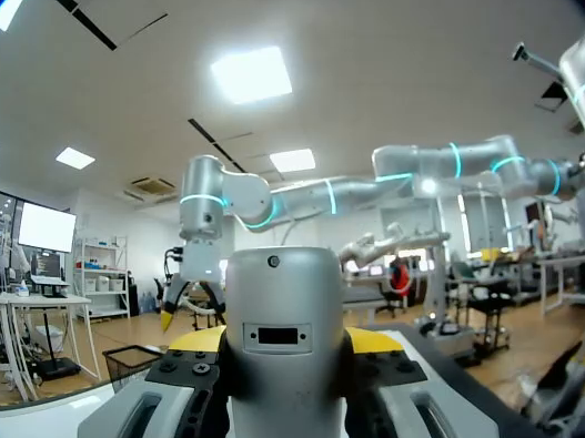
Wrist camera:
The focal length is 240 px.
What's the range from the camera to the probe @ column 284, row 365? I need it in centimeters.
It's 7.4 centimeters away.
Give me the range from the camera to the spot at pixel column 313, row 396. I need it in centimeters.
Its depth is about 7.1 centimeters.
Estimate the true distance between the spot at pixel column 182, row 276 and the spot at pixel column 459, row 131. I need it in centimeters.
roughly 361.8 centimeters
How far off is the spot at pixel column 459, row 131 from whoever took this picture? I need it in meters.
About 2.556 meters from the camera.
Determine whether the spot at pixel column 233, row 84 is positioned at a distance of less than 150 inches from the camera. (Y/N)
Y
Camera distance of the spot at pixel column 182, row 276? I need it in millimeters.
Close to 421 millimeters.
